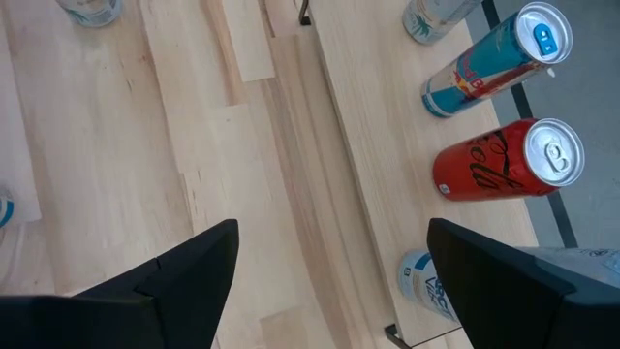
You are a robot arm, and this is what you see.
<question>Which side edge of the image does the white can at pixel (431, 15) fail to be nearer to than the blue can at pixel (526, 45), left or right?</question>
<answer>right</answer>
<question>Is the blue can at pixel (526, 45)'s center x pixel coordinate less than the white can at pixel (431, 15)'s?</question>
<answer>no</answer>
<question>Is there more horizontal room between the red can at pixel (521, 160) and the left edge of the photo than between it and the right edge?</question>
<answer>yes</answer>
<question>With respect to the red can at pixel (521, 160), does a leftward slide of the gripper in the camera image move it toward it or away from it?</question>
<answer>away from it</answer>
